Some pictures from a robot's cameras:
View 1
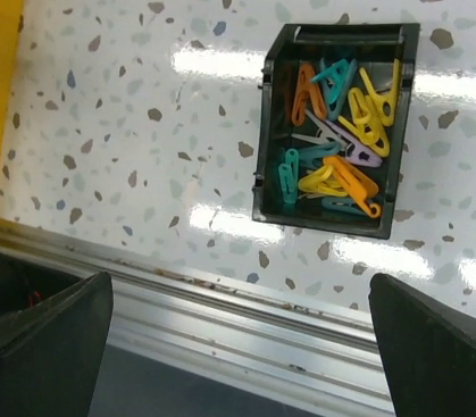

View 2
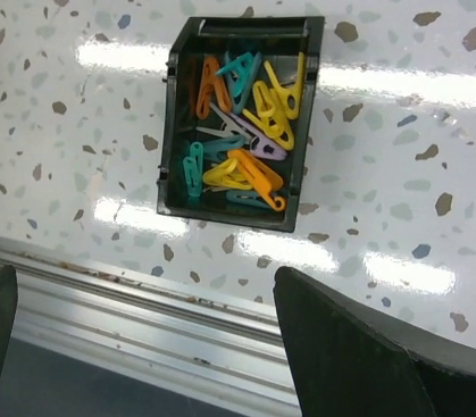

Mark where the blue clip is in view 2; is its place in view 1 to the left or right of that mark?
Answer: right
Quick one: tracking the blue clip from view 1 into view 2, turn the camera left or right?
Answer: left
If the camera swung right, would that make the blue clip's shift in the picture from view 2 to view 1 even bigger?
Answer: no
